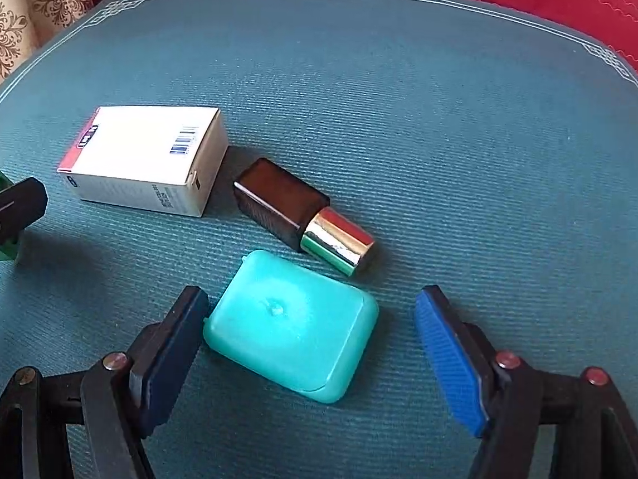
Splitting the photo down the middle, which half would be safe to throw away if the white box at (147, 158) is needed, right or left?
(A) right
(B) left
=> A
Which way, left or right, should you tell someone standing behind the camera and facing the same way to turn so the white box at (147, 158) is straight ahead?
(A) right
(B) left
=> B
